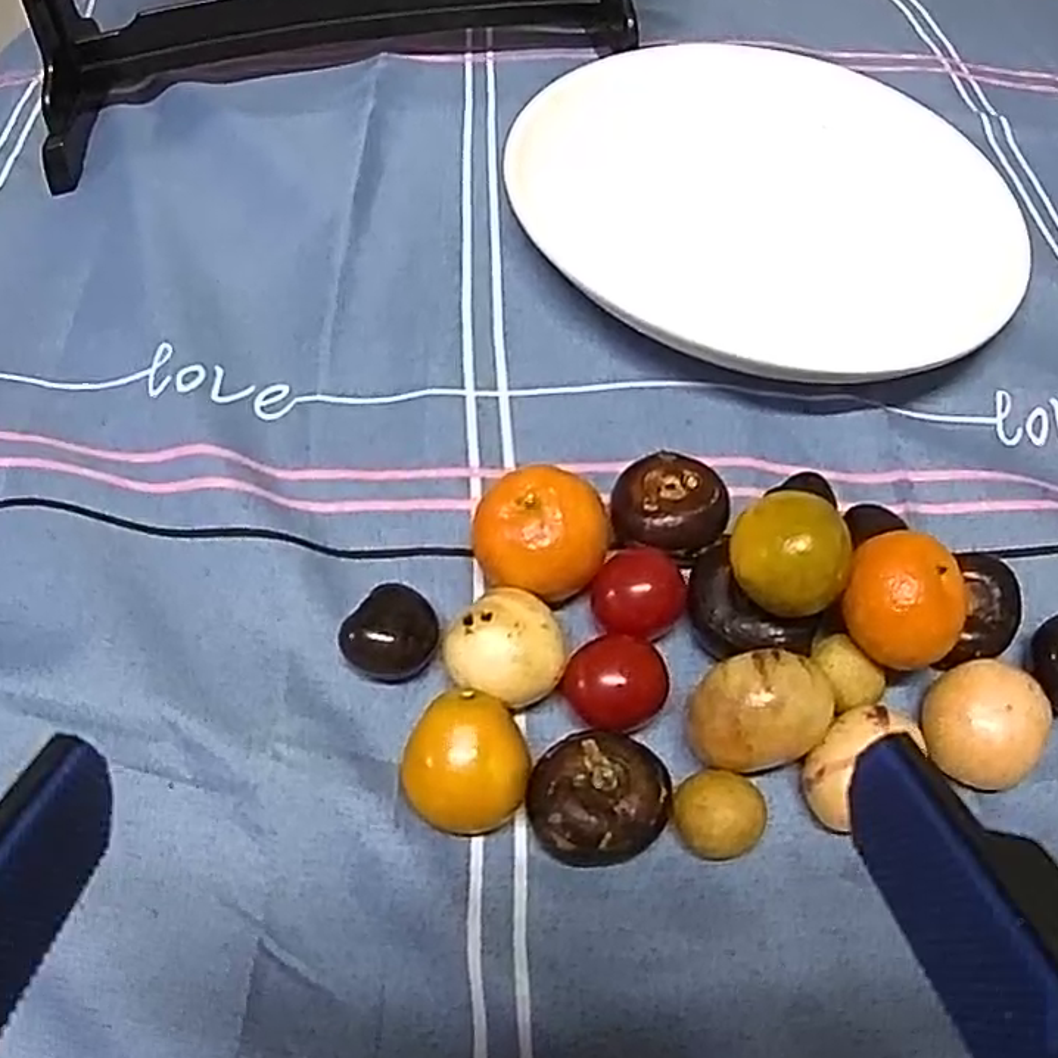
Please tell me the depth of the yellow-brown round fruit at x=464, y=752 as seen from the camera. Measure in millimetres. 250 mm
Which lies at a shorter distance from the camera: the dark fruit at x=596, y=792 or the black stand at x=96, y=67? The dark fruit
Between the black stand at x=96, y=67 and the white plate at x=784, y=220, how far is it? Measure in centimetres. 41.8 cm
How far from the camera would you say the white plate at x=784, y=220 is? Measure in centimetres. 41.6 cm
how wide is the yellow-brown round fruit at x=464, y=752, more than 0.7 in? Yep
